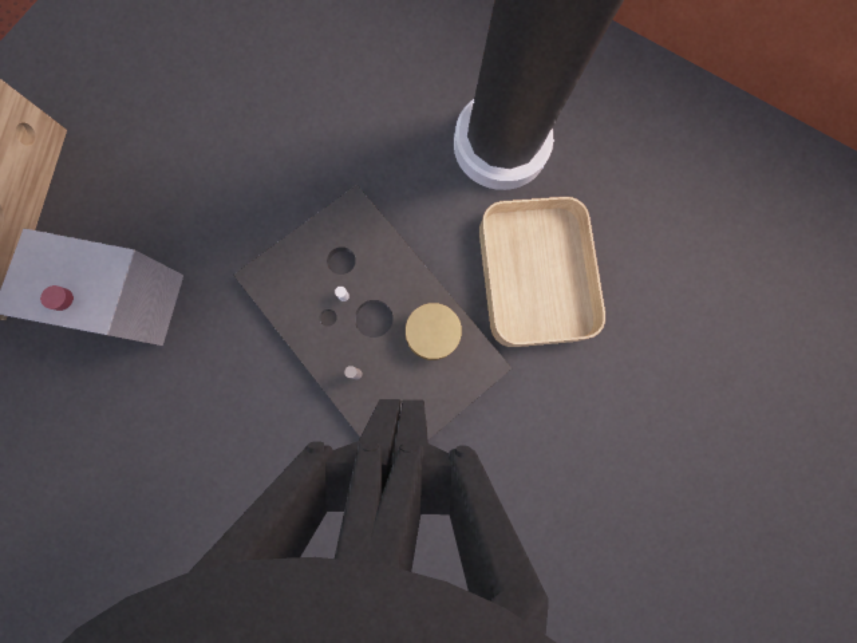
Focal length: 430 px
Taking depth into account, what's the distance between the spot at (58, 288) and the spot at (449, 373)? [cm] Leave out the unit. 28.7
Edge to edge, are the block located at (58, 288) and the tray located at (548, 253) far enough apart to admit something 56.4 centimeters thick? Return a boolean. false
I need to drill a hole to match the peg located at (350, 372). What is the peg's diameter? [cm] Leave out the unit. 0.9
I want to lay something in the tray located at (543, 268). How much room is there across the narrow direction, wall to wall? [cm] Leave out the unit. 9.1
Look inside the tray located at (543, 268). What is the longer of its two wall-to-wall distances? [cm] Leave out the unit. 12.3
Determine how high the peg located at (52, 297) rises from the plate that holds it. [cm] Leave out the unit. 0.7
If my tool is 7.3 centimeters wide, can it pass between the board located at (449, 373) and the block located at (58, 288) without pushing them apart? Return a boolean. false
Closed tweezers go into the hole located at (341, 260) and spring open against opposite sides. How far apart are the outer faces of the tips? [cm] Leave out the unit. 2.5
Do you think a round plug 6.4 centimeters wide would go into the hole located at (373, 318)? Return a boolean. false
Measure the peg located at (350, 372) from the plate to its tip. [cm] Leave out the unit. 3.7
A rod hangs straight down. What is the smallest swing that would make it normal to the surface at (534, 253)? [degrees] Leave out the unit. 0
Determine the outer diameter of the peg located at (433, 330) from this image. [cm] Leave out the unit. 4.5
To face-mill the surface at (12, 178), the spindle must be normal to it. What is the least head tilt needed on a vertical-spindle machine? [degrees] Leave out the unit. 90
